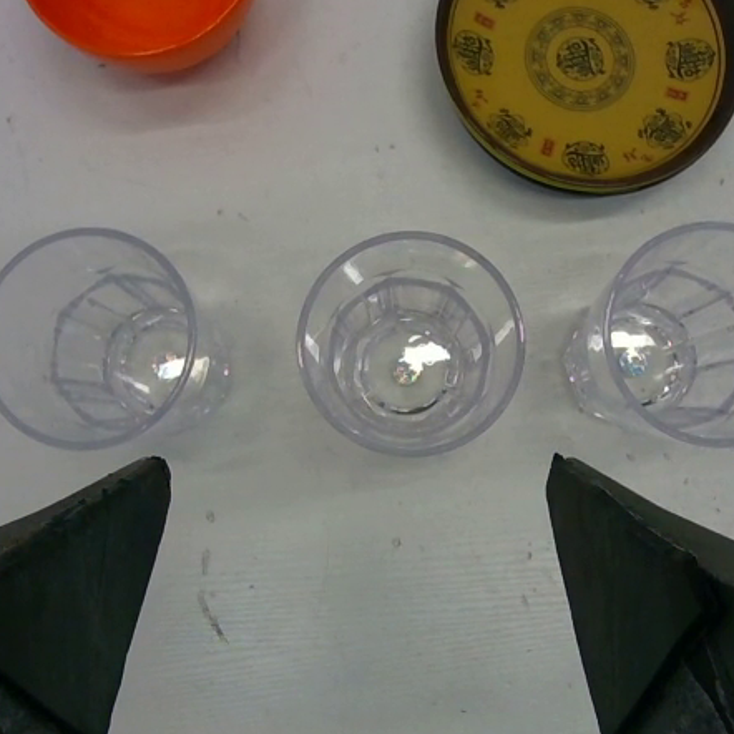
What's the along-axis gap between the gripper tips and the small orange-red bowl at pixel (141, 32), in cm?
Roughly 26.9 cm ahead of the tips.
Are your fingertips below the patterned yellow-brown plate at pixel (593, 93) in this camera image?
Yes.
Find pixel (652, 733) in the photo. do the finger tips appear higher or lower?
In the photo, the finger tips appear higher than pixel (652, 733).
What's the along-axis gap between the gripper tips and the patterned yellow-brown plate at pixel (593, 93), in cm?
Roughly 24.3 cm ahead of the tips.
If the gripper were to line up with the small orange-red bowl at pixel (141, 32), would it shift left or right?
Left!
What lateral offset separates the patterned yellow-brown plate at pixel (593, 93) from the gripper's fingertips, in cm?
Estimate: 11.2 cm right.
